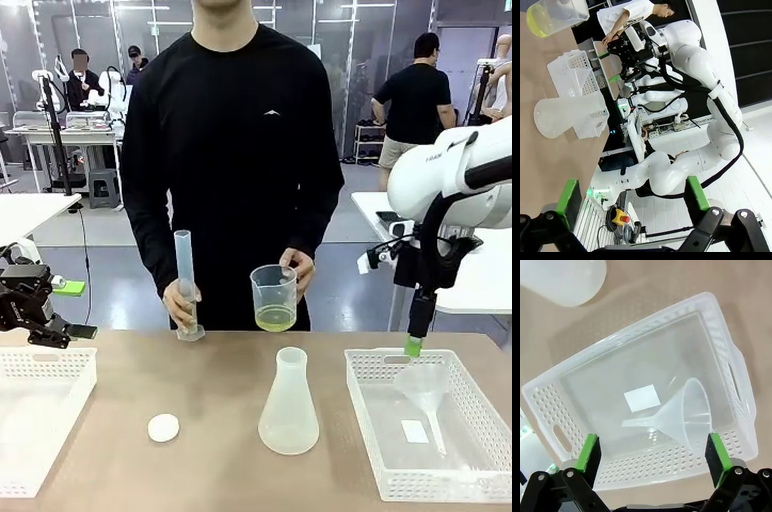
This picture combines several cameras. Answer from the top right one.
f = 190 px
From where this photo was taken, how far away is the frosted conical flask near (562, 116)? -> 40 cm
The point at (521, 164) closer than 50 cm to the lens? Write 1 for yes and 0 for no. -> 1
Range to the point at (707, 15)? -> 386 cm
I need to know which is nearer the camera, the point at (587, 148) or the point at (661, 126). -> The point at (587, 148)
Depth of the point at (662, 209) from the viewer? -> 307 cm
Say the depth of the point at (543, 156). -> 40 cm
how far away is the point at (615, 66) from the camera in this shot -> 220 cm
